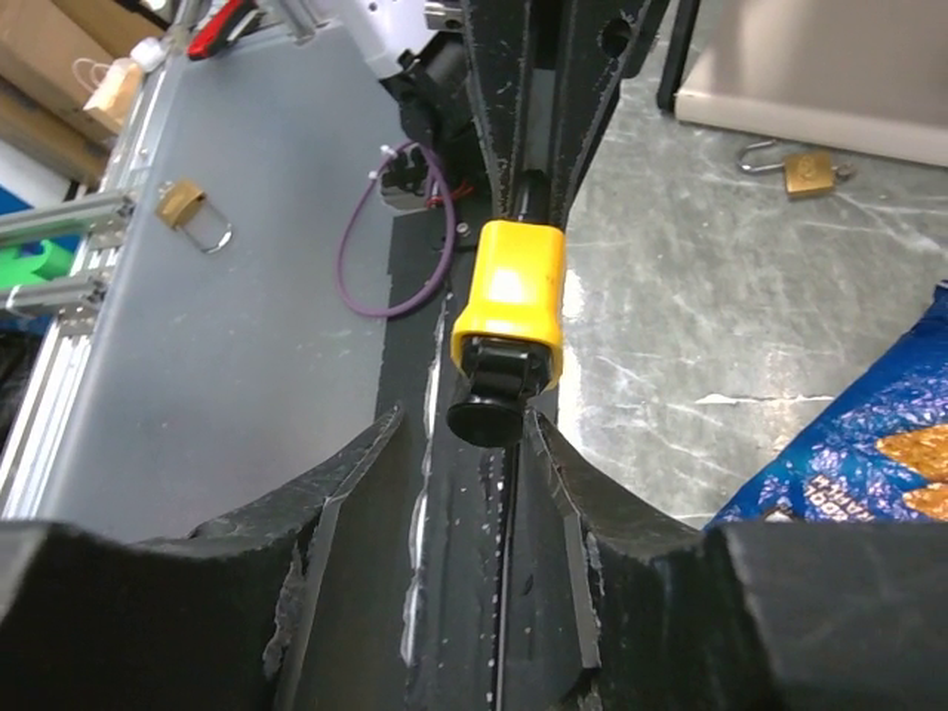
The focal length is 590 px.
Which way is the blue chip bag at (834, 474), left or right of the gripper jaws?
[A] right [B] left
[A]
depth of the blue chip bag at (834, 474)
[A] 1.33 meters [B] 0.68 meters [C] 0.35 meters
[C]
